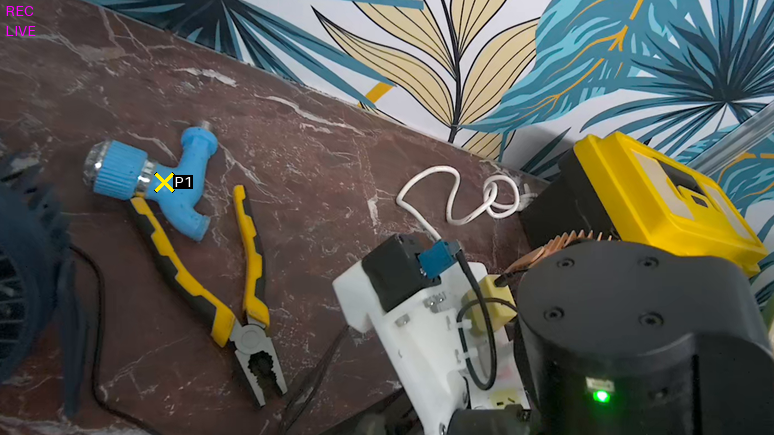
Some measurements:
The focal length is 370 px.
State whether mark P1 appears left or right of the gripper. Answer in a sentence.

To reach mark P1, the hand has to go left.

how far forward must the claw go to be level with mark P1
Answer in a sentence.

For the fingertips to be even with mark P1, the arm must advance 201 millimeters.

